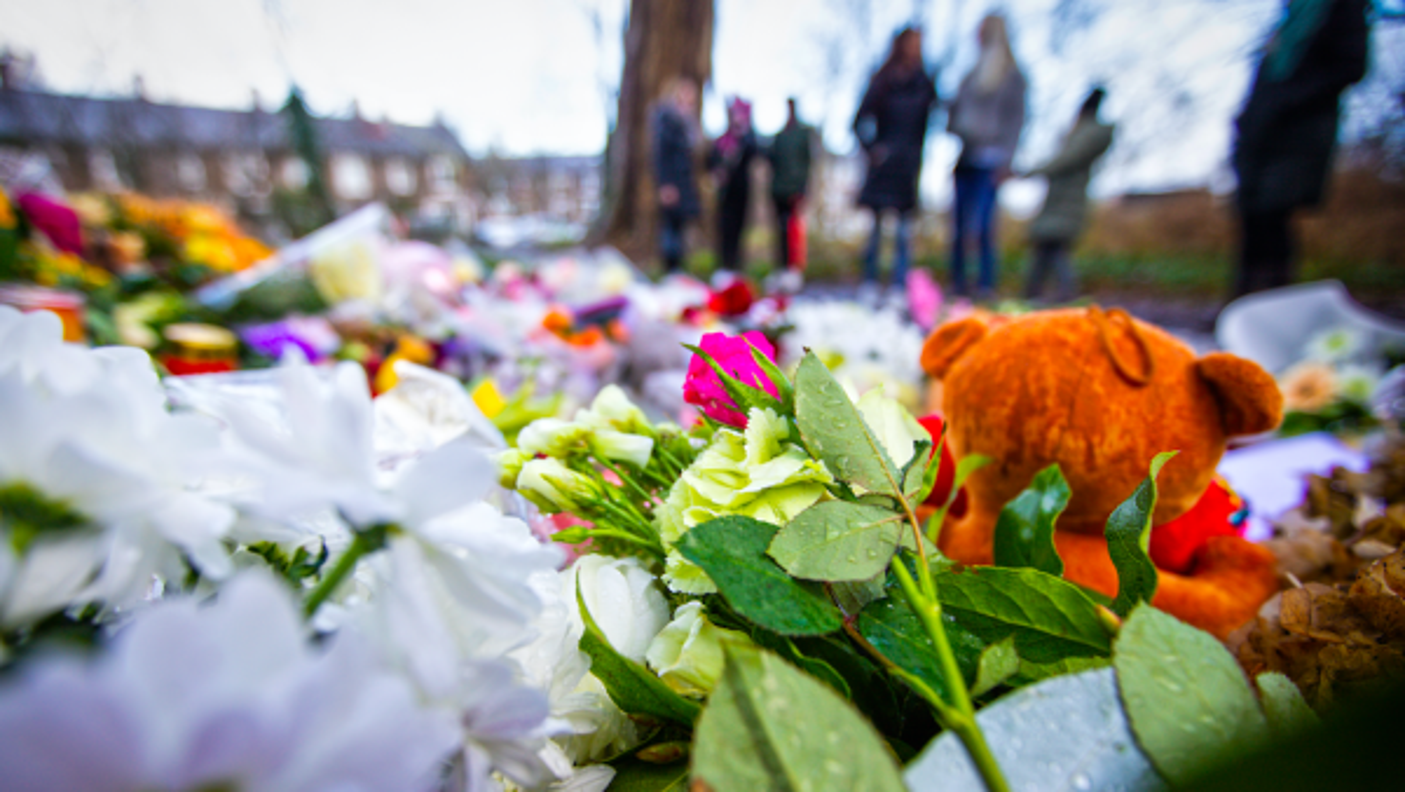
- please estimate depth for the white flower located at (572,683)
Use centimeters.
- 25.5 centimeters.
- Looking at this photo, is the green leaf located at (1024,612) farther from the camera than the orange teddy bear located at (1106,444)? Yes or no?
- No.
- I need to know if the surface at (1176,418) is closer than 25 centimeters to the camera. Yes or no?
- No.
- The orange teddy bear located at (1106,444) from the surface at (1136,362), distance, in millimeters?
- 47 millimeters.
